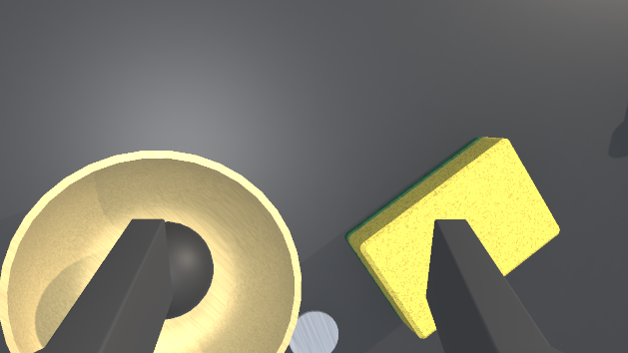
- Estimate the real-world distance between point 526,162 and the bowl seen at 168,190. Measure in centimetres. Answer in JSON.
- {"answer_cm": 18.0}
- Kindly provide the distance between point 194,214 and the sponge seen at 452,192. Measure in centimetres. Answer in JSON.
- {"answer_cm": 11.6}
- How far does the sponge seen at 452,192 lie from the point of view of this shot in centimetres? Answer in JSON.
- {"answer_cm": 25.1}
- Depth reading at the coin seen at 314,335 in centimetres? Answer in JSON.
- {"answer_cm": 27.0}
